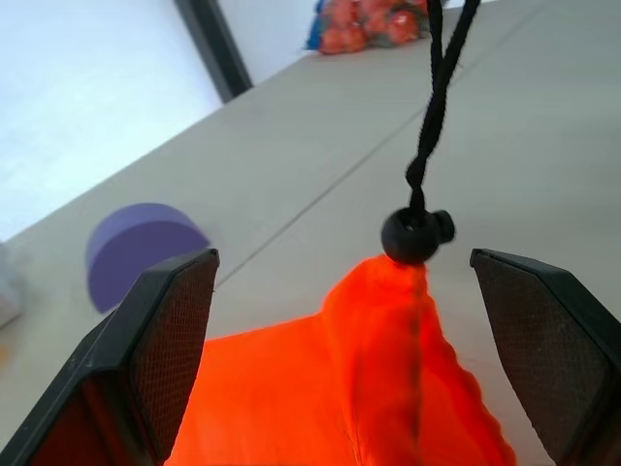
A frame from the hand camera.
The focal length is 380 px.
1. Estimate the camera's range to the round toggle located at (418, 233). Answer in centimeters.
~10.5 centimeters.
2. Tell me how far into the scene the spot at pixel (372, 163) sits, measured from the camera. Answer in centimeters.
~33.3 centimeters.
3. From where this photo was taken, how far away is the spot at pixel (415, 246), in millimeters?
~105 millimeters.
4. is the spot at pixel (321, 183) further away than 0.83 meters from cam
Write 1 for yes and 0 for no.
0
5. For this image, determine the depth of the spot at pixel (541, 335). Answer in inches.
~2.9 inches.
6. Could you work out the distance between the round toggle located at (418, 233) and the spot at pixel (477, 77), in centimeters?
~36.9 centimeters.
